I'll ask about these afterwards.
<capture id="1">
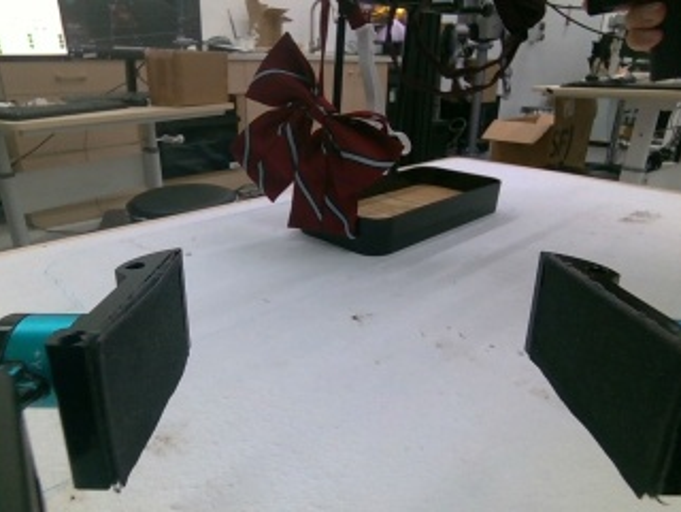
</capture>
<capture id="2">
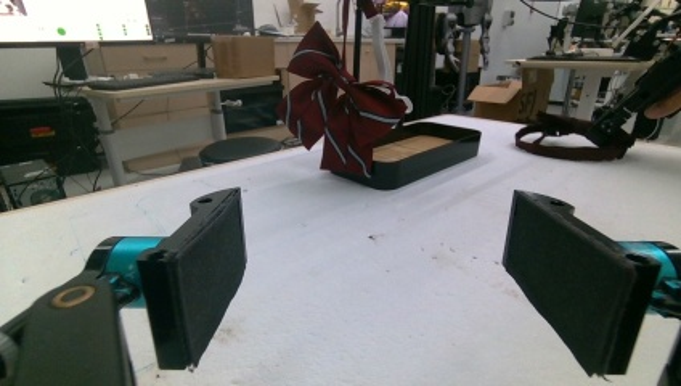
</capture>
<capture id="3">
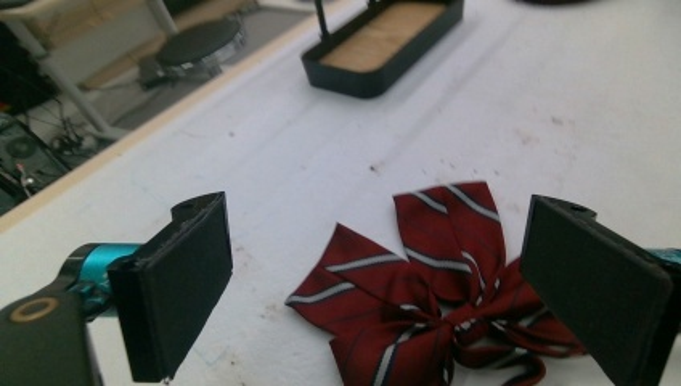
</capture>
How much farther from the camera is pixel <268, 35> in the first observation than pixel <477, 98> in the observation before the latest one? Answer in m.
0.67 meters.

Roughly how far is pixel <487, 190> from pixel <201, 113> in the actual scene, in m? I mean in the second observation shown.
1.90 meters.

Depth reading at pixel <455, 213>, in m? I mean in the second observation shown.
0.31 meters.

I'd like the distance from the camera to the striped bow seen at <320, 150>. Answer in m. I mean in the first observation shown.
0.35 meters.

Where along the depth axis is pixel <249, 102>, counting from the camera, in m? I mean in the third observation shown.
0.38 meters.

